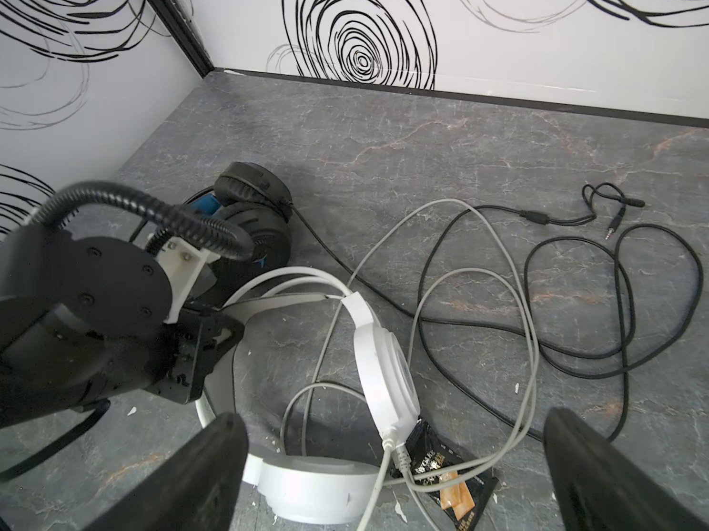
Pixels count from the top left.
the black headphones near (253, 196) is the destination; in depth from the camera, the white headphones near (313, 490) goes farther
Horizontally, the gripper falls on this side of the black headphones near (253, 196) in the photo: right
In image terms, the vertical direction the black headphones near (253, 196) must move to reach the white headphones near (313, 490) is down.
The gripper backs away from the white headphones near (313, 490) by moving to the right.
